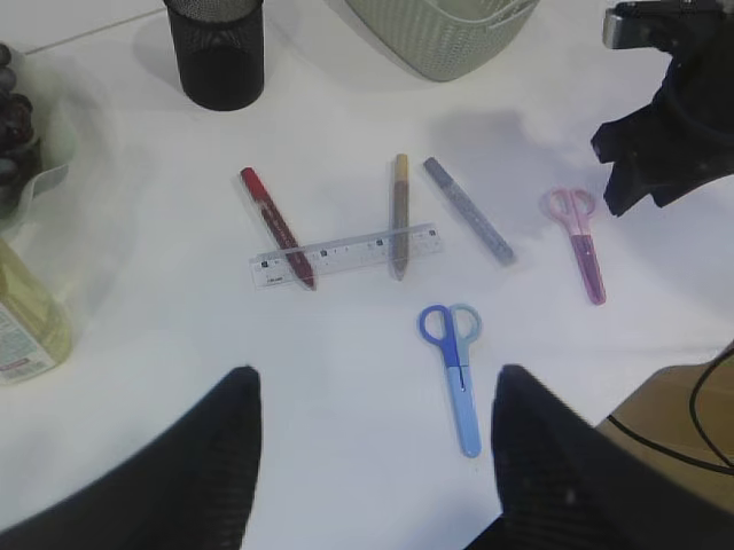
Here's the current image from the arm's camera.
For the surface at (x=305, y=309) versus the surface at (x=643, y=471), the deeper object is the surface at (x=305, y=309).
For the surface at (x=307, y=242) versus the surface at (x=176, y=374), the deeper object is the surface at (x=307, y=242).
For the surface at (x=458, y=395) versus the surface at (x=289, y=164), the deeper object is the surface at (x=289, y=164).
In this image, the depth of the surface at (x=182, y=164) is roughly 511 mm.
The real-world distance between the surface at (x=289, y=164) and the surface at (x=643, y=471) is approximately 477 mm.
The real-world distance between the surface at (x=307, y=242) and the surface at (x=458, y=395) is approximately 181 mm.
